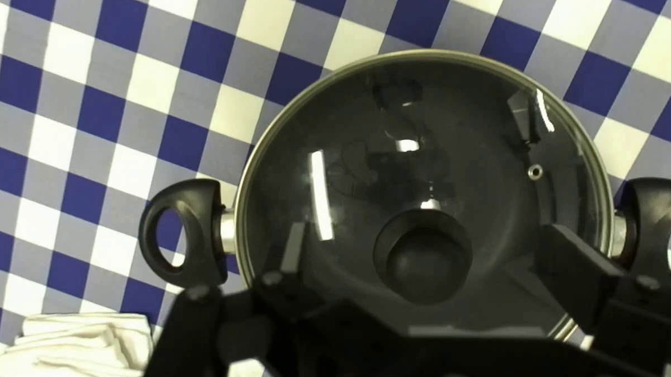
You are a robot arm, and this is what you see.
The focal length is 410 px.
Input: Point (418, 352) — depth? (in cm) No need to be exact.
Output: 8 cm
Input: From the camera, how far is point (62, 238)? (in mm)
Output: 422 mm
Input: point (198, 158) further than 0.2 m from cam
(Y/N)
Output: Y
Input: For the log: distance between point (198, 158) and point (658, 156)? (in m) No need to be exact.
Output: 0.41 m
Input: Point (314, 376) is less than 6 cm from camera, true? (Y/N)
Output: N
